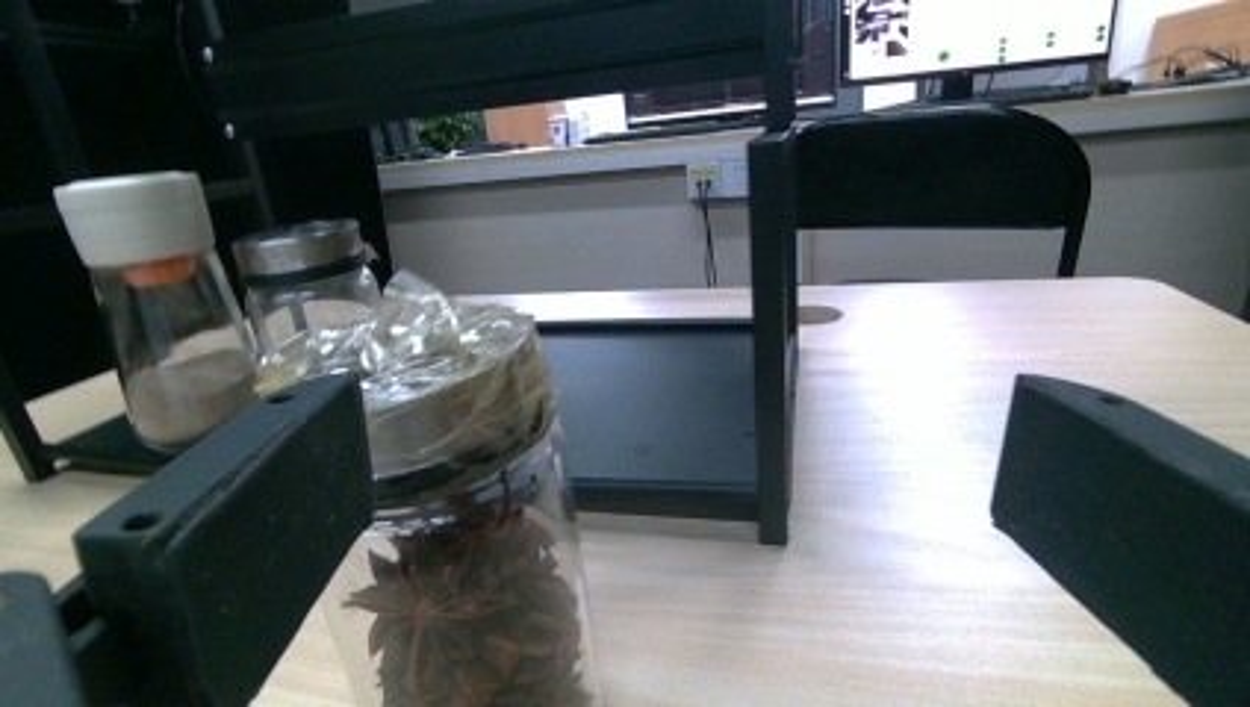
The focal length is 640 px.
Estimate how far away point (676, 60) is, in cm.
37.6
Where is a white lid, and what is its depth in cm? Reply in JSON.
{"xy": [137, 213], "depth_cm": 33.1}
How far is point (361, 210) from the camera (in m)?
1.651
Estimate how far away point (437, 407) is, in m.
0.117
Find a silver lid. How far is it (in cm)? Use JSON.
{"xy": [319, 243], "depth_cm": 29.4}
